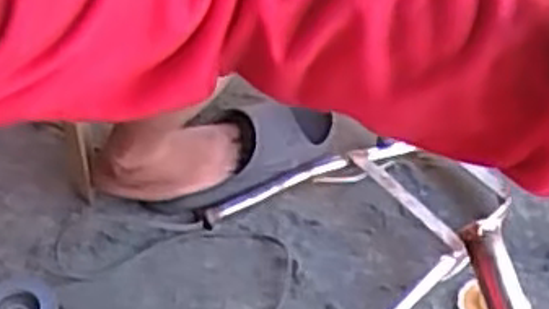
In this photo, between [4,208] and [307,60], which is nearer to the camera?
[307,60]

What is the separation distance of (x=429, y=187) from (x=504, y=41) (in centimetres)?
112.6

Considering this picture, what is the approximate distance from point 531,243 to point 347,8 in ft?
3.743

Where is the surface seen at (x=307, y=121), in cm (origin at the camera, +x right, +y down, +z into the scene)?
(4.8, -4.9, 139.7)

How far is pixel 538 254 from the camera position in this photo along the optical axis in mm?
1319

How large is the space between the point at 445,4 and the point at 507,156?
5.6 cm

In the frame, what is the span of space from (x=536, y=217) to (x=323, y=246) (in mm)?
326

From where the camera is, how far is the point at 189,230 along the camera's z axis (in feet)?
4.270

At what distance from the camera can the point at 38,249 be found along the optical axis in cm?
126.6

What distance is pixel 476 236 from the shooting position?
541 mm

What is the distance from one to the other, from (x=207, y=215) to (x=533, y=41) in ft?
3.424

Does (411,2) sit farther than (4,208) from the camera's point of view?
No

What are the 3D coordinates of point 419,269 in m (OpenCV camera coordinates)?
(0.192, 0.152, 1.270)

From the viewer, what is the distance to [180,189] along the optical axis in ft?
4.211

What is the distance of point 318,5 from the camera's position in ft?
1.027

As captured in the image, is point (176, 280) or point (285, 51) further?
point (176, 280)

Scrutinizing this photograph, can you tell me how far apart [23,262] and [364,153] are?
492 mm

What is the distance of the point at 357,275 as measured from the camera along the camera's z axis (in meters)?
1.281

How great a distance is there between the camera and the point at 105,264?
4.157 feet

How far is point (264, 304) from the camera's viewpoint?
1234mm

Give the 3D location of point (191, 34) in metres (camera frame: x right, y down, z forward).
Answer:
(-0.028, -0.040, 0.316)
